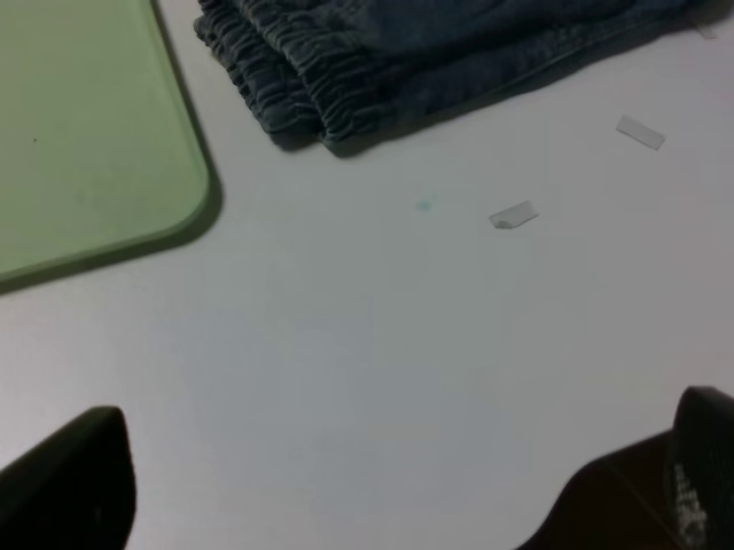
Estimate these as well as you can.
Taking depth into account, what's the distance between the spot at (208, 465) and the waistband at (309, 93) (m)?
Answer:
Approximately 0.188 m.
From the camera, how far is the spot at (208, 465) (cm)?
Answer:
Approximately 31.7 cm.
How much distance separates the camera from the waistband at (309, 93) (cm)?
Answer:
The camera is 35.6 cm from the waistband at (309, 93).
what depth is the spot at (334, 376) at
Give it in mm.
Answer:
339 mm, roughly.
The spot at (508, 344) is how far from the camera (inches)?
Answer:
The depth is 13.8 in.
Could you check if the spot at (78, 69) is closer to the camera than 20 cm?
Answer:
No.
